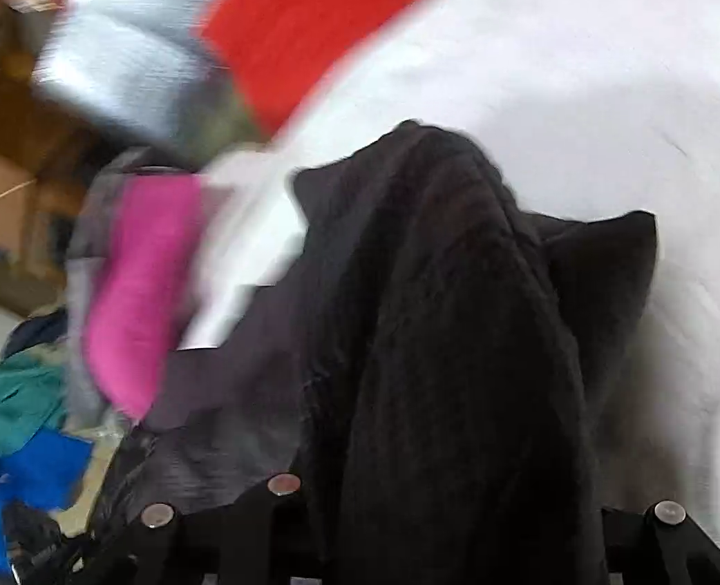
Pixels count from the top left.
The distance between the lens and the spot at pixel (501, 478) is 0.07 m.
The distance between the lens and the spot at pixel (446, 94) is 0.32 m.
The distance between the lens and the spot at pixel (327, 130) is 0.49 m.
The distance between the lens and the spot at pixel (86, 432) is 0.80 m.
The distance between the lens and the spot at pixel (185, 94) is 0.89 m.
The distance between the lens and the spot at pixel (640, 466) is 0.12 m.
